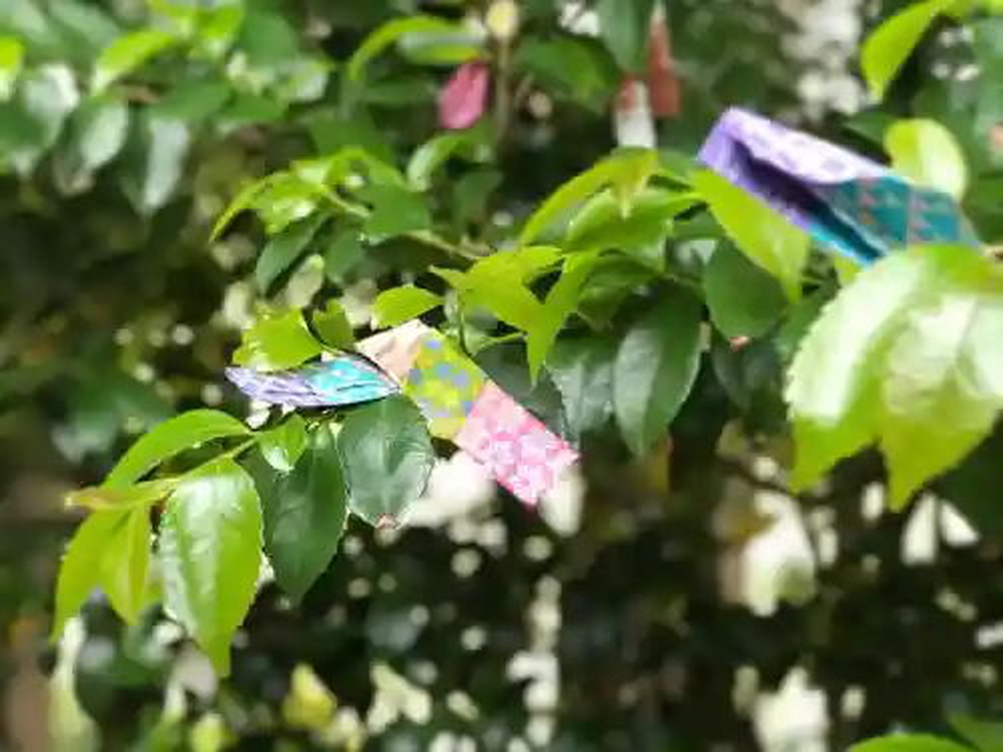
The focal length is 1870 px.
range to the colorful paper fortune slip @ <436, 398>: 23.4 in.
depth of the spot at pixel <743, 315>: 24.9 in.
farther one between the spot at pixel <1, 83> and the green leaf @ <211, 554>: The spot at pixel <1, 83>.
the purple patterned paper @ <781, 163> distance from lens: 21.5 in.
